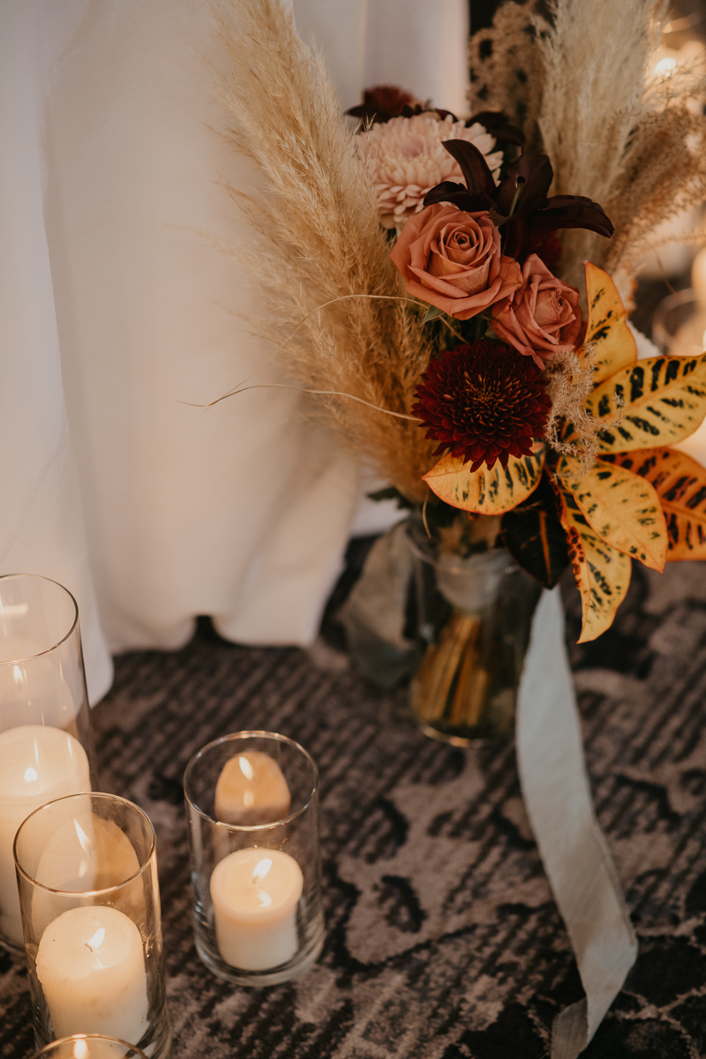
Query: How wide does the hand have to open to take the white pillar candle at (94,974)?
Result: 0.059 m
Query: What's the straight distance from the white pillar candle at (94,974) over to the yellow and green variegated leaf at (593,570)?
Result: 0.378 m
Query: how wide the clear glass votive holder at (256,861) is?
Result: 0.079 m
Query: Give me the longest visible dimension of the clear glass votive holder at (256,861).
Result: 0.157 m
